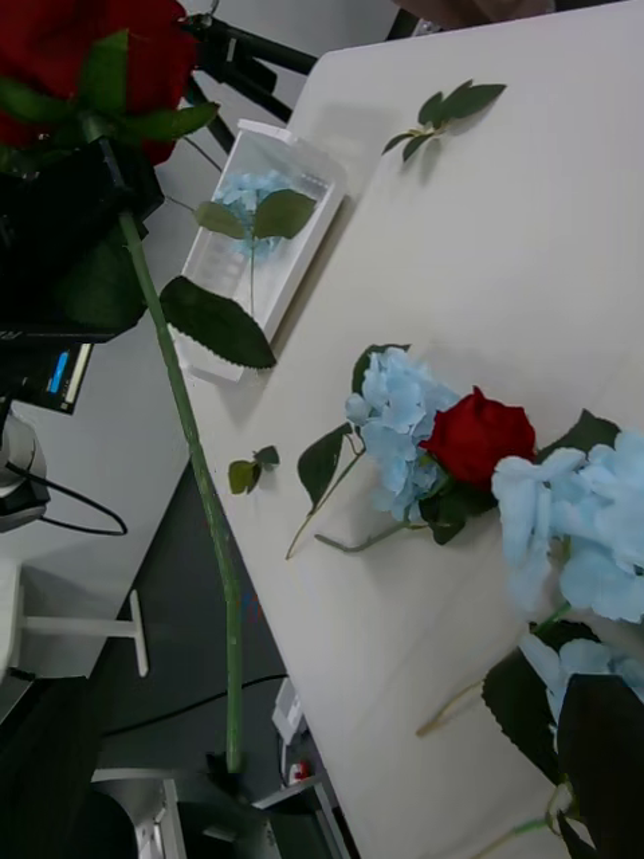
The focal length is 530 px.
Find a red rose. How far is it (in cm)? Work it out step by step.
Position in the image: (470, 439)
Endpoints: (441, 466), (522, 409)
Size in the image = √((522 - 441)² + (466 - 409)²) = 99 px
Real size ≈ 7.6 cm
Distance = focal length × real size / size in the image = 530 × 7.6 / 99 = 40.7 cm
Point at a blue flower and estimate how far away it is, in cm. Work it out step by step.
Position in the image: (396, 404)
Endpoints: (377, 508), (411, 362)
Size in the image = √((411 - 377)² + (508 - 362)²) = 150 px
Real size ≈ 14.2 cm
Distance = focal length × real size / size in the image = 530 × 14.2 / 150 = 50.2 cm
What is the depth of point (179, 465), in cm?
306.6
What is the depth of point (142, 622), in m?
3.152
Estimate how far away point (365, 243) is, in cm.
69.0
